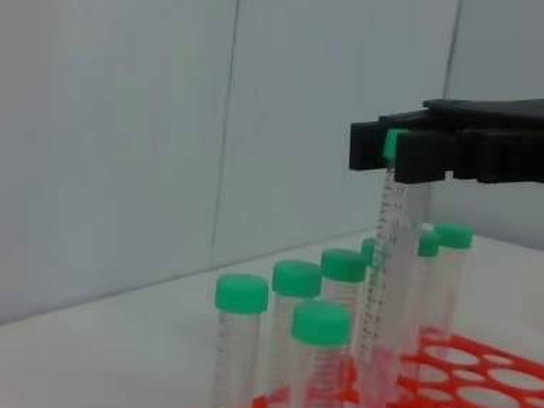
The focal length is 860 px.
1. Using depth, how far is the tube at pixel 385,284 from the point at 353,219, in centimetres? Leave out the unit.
54.0
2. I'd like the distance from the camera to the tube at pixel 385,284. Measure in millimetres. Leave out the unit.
369
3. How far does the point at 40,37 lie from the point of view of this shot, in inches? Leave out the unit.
21.1
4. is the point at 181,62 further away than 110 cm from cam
No
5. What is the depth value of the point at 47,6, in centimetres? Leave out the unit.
53.5
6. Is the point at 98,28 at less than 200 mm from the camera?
No
